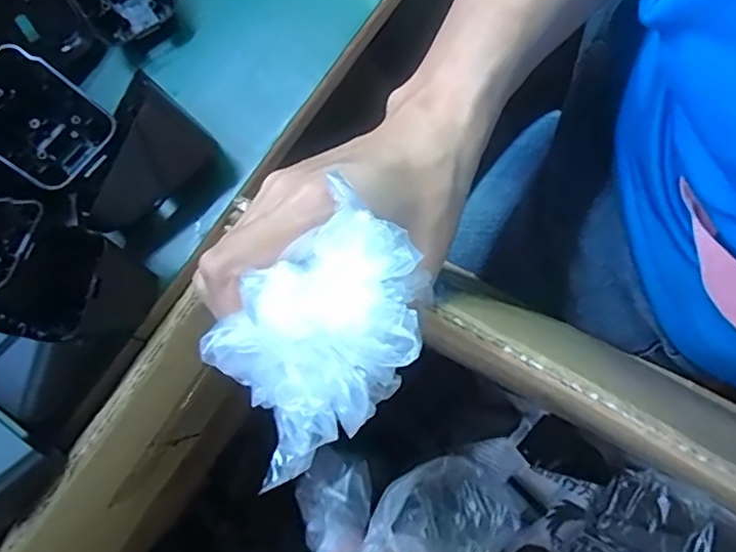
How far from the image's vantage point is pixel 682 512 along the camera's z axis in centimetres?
46.2

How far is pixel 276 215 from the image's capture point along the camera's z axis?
208mm

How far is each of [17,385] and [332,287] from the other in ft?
0.484

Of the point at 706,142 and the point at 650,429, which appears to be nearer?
the point at 706,142

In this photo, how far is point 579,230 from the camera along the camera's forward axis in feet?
1.248

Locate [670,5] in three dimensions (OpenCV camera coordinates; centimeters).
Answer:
(10.6, -9.4, 20.8)

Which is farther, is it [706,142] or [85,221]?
[85,221]

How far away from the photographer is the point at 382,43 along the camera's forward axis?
0.300m

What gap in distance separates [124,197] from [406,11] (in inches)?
6.53

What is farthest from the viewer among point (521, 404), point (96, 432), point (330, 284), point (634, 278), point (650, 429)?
point (521, 404)

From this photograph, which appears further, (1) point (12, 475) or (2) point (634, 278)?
(2) point (634, 278)

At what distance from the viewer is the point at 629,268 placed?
373 mm

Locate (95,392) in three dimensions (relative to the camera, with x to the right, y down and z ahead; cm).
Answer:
(-12.7, 5.4, 27.7)

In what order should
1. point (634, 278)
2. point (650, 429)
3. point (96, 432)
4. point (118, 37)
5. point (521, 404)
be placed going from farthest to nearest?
point (521, 404)
point (634, 278)
point (118, 37)
point (96, 432)
point (650, 429)

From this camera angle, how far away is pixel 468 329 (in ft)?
0.820

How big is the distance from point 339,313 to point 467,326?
80 mm

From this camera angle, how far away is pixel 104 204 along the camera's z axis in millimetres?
251

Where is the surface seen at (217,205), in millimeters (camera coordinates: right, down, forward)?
(-71, -33, 282)

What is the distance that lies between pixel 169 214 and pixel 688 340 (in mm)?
316

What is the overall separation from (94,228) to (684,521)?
0.465 m

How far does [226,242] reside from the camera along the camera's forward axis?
204mm

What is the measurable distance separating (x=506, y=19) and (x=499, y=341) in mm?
138

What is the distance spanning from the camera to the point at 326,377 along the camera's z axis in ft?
0.669
